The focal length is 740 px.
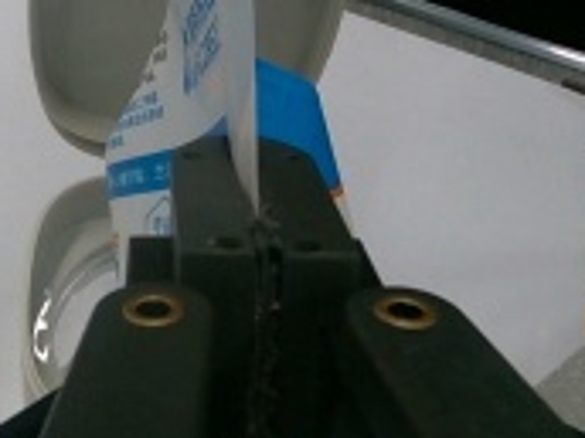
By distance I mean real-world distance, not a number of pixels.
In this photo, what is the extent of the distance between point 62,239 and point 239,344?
4.57 inches

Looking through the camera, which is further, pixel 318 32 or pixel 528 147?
pixel 528 147

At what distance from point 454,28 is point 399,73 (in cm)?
110.2

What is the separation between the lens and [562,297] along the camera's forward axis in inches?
13.88

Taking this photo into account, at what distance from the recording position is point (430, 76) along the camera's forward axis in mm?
430

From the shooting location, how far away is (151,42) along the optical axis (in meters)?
0.183

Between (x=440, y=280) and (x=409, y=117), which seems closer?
(x=440, y=280)

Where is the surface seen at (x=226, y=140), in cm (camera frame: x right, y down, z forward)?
(-1.2, -1.3, 12.5)

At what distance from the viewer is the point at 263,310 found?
3.50 inches

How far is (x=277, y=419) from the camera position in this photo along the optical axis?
9.0cm

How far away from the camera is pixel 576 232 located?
38.2 centimetres

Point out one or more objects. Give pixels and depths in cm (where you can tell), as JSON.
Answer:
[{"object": "pale round container", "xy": [62, 297], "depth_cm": 18.9}, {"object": "pouch", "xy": [205, 28]}]

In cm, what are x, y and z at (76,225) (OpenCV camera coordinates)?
(-5.8, 0.2, 19.3)

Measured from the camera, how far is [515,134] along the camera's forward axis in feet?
1.367

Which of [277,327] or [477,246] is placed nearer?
[277,327]

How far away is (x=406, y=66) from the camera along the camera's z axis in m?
0.431

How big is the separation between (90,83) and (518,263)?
23.8 centimetres
